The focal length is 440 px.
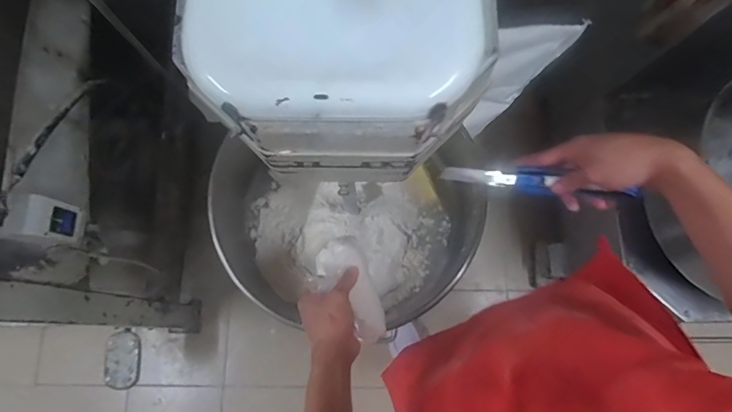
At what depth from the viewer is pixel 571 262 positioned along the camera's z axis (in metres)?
1.241

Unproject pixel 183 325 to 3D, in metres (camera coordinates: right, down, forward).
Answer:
(-0.568, 0.371, 1.371)

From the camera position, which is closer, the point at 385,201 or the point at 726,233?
the point at 726,233

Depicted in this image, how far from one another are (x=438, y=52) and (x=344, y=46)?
0.087 meters

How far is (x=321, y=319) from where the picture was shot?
1.702 feet

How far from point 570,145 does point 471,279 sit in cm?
101.1

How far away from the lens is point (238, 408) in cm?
142.3

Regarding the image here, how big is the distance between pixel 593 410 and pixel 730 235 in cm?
20.5

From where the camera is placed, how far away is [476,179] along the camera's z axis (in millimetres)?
581

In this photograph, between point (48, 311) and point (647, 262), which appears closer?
point (48, 311)

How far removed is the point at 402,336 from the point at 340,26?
1.093 metres

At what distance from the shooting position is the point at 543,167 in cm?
52.4

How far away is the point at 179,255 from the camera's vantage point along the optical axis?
135.6 centimetres

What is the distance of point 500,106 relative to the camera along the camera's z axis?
1037mm

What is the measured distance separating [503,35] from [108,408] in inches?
69.11

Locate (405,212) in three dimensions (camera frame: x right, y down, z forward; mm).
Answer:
(85, 13, 948)

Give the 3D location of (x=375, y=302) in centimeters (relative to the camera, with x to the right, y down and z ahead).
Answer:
(1.3, 13.1, 60.0)

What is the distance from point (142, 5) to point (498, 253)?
137.5 centimetres

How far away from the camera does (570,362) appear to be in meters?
0.433

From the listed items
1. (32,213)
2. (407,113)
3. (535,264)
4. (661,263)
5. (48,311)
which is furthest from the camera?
(535,264)

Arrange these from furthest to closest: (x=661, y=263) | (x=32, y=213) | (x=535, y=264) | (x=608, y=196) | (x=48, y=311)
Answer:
1. (x=535, y=264)
2. (x=661, y=263)
3. (x=48, y=311)
4. (x=32, y=213)
5. (x=608, y=196)

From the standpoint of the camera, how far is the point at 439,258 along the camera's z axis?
93.0 centimetres

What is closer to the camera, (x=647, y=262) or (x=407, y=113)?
(x=407, y=113)
